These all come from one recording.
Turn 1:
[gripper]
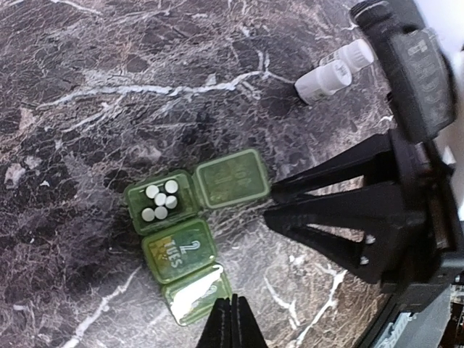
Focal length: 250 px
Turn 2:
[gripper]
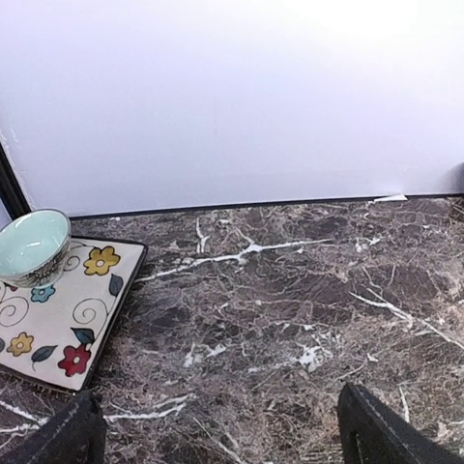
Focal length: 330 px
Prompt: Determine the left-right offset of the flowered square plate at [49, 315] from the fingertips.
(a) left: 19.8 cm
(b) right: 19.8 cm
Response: a

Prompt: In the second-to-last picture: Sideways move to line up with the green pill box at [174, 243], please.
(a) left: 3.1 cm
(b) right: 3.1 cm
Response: a

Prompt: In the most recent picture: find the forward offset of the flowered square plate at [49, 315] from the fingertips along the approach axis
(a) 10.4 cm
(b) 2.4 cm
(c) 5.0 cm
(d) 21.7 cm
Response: d

